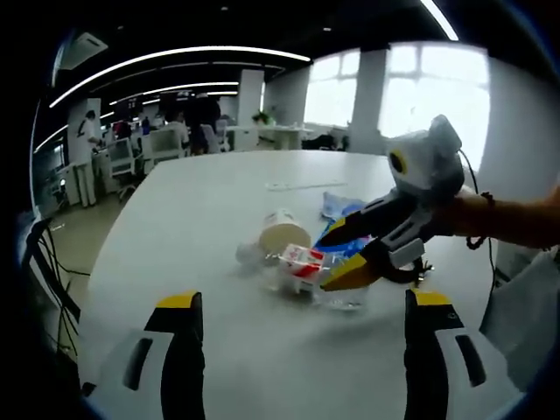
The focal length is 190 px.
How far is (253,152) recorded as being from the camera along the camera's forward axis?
0.96 meters

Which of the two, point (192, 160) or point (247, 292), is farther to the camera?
point (192, 160)

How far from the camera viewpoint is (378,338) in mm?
171

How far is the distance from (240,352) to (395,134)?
2.99m

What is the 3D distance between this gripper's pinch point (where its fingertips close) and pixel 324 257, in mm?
99

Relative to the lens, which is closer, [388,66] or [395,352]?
[395,352]

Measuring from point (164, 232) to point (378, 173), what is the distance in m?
0.90

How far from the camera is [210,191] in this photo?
1.571ft

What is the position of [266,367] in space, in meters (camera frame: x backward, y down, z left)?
(-0.138, 0.152, 0.032)

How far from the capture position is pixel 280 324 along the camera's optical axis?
18.7 centimetres

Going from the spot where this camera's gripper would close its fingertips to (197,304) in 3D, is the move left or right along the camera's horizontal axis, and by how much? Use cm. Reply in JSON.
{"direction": "left", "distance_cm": 5.4}

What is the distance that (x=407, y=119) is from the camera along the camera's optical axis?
209.7 cm

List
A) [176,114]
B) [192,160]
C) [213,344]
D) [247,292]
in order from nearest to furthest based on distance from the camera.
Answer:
[213,344]
[247,292]
[192,160]
[176,114]

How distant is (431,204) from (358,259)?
0.09 m

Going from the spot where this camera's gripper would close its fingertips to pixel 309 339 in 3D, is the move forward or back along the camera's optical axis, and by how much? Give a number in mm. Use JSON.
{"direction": "forward", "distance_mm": 48}

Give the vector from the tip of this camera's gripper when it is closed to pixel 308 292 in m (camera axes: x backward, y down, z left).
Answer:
(-0.108, 0.053, -0.016)

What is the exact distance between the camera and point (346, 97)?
2999mm

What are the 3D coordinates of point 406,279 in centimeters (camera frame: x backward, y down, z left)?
(-25.2, 10.5, -17.5)

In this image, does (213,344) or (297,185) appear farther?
(297,185)

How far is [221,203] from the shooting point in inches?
16.68

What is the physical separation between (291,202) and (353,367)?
383 millimetres

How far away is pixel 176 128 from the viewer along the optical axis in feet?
6.06

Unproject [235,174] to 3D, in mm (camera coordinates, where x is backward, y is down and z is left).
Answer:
(-614, -141, 219)

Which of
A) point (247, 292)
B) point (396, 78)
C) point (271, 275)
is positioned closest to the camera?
point (247, 292)

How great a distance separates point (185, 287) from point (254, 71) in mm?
6218

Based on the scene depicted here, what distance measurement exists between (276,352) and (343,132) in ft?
10.32

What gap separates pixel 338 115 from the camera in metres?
3.29
